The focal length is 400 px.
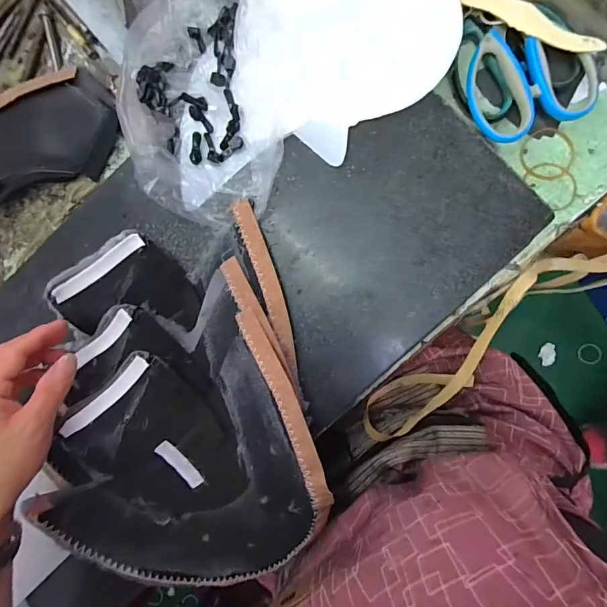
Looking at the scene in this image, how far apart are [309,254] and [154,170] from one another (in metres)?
0.150

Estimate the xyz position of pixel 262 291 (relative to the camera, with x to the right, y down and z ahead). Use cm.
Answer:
(-3.5, -1.0, 34.2)

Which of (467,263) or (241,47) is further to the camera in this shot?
(467,263)

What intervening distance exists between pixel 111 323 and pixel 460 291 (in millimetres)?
298

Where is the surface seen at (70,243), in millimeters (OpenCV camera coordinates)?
(-224, -58, 387)

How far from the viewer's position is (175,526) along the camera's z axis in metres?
0.345

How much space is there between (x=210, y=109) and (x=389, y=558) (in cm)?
36.5

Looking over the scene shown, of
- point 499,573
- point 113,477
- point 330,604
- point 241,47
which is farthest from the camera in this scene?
point 113,477

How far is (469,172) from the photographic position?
344mm

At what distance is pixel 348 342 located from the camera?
35.7 cm

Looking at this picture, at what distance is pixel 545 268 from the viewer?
1.415ft

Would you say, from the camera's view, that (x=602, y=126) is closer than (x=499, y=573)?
No

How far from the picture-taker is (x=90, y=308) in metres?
0.338

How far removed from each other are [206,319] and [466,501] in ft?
0.775

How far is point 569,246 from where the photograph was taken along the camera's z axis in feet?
1.438

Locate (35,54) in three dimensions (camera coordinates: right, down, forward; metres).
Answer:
(-0.277, -0.258, 0.415)

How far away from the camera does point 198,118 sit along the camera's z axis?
36.1cm

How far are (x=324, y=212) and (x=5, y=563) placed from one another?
1.179ft

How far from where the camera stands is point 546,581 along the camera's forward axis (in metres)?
0.193

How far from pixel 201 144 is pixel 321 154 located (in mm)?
110

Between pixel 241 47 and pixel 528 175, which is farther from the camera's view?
pixel 528 175

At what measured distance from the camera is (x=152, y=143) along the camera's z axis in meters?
0.346

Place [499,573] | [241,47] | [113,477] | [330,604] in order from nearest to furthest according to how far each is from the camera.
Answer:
[499,573] → [330,604] → [241,47] → [113,477]
